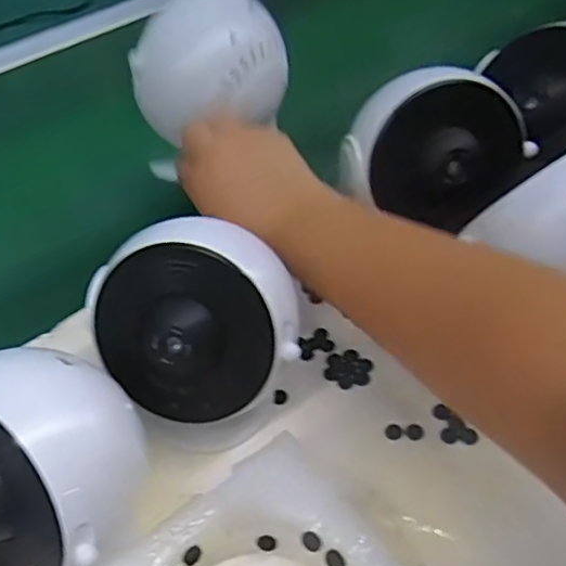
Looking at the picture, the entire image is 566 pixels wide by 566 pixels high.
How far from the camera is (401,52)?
3.322ft

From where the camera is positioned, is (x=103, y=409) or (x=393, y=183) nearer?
(x=103, y=409)

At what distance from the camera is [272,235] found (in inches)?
14.76

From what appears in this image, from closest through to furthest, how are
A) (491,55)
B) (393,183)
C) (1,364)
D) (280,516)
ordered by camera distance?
(1,364) < (280,516) < (393,183) < (491,55)

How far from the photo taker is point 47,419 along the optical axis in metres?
0.258

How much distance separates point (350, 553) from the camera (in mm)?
305

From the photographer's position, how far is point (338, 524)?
0.315 metres

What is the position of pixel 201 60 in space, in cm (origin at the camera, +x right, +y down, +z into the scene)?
(-5.5, -14.3, 43.4)

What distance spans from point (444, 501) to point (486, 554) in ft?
0.109

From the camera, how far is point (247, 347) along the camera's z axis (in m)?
0.327

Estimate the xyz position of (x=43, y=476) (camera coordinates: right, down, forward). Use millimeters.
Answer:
(-94, 76, 245)

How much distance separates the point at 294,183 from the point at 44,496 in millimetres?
208

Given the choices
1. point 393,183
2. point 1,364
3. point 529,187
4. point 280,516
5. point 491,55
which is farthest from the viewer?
point 491,55

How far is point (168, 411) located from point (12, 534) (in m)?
0.103

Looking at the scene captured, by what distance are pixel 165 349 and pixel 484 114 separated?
0.247 m

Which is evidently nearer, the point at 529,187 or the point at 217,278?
the point at 217,278

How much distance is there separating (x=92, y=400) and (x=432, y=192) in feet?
0.811

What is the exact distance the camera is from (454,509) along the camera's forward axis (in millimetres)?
355

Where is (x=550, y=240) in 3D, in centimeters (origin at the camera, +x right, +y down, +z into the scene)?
(13.5, -2.1, 36.3)

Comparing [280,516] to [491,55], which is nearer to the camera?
[280,516]

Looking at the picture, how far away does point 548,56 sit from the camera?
46.4cm

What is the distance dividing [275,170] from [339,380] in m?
0.135

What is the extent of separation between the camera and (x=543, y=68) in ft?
1.525
